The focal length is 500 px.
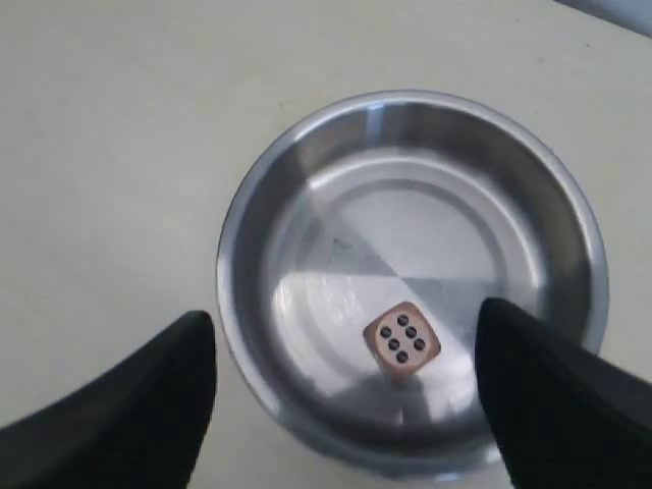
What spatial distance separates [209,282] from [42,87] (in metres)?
0.183

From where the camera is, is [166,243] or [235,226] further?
[166,243]

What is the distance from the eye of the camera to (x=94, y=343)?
27.9cm

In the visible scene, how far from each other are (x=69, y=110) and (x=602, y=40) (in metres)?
0.345

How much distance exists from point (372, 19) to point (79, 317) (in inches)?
10.21

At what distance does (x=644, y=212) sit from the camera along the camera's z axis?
0.282 meters

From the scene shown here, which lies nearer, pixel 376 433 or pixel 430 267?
pixel 376 433

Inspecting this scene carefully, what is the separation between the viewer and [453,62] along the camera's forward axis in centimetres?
32.3

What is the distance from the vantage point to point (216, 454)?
0.255 metres

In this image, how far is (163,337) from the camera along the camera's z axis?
101 millimetres

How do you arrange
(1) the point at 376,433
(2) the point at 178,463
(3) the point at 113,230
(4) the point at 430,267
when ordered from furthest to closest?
(3) the point at 113,230, (4) the point at 430,267, (1) the point at 376,433, (2) the point at 178,463

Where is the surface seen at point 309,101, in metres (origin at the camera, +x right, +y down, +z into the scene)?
(-0.010, -0.078, 0.320)

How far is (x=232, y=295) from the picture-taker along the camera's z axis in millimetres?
238

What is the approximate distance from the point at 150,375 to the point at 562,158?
0.278m

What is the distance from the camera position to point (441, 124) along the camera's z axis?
0.272m

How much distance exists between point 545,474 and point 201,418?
0.224 feet

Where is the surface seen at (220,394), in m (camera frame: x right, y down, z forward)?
(-0.055, 0.090, 0.265)

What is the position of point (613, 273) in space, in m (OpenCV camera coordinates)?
(0.155, 0.027, 0.272)

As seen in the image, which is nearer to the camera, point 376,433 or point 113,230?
point 376,433

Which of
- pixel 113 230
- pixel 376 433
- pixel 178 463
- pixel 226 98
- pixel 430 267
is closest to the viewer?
pixel 178 463

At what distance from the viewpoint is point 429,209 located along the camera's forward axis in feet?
0.946

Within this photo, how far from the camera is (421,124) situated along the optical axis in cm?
27.6

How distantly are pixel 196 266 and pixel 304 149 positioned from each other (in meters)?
0.092
